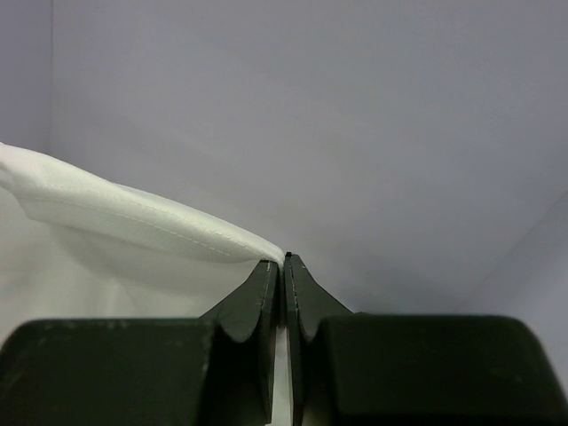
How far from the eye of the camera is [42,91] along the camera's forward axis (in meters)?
0.935

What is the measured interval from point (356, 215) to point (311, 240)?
0.132 meters

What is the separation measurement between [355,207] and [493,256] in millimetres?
303

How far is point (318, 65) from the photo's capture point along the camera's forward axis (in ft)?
2.287

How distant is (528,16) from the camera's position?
55.1 cm

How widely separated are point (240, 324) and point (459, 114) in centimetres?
69.2

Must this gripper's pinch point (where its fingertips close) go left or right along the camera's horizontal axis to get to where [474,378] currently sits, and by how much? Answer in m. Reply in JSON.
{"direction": "right", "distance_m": 0.017}

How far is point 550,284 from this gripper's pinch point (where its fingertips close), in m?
0.595

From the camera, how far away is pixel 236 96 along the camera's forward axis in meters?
0.782

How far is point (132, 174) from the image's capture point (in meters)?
0.969

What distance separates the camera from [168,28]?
774 millimetres

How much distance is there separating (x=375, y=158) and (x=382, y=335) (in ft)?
2.407

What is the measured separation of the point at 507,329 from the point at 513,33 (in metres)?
0.711

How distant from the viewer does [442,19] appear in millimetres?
593

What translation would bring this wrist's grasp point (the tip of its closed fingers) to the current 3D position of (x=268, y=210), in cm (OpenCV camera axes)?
(-3.1, -2.3, 71.9)

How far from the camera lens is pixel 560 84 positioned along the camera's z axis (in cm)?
57.0

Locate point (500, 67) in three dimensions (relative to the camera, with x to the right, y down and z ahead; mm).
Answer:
(374, -245, 590)

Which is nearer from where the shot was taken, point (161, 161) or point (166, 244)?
point (166, 244)

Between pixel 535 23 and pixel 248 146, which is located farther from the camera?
pixel 248 146

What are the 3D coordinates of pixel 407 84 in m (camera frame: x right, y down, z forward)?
(0.239, -0.238, 0.653)

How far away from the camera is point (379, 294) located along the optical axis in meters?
0.854

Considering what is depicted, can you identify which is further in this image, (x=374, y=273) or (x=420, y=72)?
(x=374, y=273)

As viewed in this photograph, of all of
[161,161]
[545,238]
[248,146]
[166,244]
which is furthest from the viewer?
[161,161]

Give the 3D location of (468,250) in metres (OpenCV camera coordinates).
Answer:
(0.398, 0.083, 0.737)

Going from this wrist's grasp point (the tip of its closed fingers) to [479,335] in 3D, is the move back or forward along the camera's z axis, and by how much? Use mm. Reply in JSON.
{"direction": "back", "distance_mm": 117}

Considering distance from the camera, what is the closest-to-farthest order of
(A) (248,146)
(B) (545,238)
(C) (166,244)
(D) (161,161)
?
(C) (166,244), (B) (545,238), (A) (248,146), (D) (161,161)

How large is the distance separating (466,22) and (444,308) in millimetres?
594
